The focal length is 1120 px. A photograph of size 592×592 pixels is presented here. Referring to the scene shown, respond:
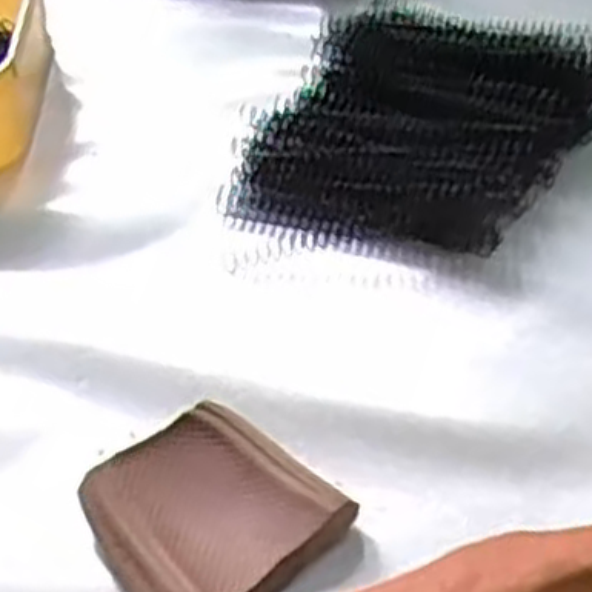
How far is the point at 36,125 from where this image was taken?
70.4 centimetres

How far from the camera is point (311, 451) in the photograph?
0.49 meters

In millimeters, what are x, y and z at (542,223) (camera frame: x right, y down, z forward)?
(130, -38, 593)

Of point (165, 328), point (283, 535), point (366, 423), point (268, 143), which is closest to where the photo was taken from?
point (283, 535)

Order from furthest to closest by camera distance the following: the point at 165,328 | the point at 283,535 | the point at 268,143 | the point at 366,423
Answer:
the point at 268,143 → the point at 165,328 → the point at 366,423 → the point at 283,535

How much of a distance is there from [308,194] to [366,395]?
14.9 centimetres

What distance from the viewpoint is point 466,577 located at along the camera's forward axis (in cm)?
29.8

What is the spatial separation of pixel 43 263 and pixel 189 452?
18.1 cm

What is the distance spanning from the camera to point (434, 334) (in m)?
0.54

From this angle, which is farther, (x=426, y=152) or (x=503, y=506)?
(x=426, y=152)

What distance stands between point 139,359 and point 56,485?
0.259 feet

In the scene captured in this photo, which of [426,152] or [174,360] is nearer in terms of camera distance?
[174,360]

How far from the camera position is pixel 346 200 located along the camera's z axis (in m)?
0.60

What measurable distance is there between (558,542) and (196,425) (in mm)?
209

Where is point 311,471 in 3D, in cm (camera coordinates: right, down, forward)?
(0.6, 7.4, 47.8)

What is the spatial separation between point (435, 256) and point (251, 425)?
5.84 inches

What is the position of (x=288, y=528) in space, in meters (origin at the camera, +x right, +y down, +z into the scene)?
(-0.003, 0.090, 0.438)

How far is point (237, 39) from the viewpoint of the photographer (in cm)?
80.4

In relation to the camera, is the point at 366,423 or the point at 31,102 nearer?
the point at 366,423

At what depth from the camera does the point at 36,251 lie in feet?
2.03

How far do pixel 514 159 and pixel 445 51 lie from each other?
101 mm

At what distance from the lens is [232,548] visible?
0.43 meters

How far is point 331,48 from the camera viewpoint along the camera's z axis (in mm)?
694
